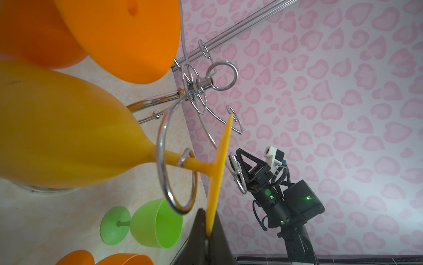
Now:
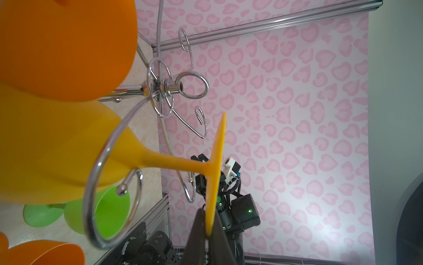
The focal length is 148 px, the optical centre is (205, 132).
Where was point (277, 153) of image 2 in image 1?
[324, 135]
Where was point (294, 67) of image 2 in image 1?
[321, 36]
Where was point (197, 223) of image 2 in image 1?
on the gripper
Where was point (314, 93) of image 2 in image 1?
[355, 56]
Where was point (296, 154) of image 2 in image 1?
[349, 130]
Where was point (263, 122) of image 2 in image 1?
[298, 105]
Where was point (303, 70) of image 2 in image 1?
[333, 36]
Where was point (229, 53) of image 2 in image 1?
[244, 47]
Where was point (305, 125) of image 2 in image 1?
[352, 96]
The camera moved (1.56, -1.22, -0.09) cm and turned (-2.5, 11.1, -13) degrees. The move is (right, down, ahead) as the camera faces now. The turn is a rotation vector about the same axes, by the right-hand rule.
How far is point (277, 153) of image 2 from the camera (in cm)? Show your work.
Same point in image 1: (324, 135)
Lens distortion: small
Corrected for the turn = (324, 135) rotated by (2.5, -11.1, 13) degrees = (280, 149)
Parallax in y = 149 − 153 = -4 px, too small to triangulate
Depth ≈ 70.1 cm
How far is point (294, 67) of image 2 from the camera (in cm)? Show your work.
Same point in image 1: (321, 36)
Lens distortion: small, but non-square pixels can throw off triangulation
Depth ≈ 66.1 cm
